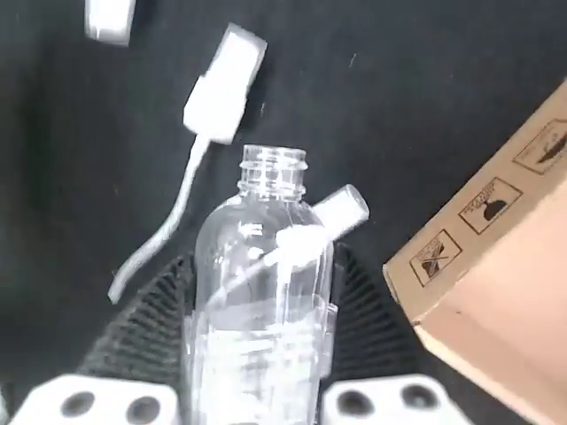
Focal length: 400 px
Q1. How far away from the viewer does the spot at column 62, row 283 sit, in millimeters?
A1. 222 mm

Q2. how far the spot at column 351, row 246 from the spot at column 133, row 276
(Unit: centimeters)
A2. 11.7 cm

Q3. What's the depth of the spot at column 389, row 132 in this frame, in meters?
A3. 0.181 m

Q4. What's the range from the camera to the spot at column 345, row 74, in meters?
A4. 0.172 m

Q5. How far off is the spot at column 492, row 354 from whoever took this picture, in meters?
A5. 0.189 m

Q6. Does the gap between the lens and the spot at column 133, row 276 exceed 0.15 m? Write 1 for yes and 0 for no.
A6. 1

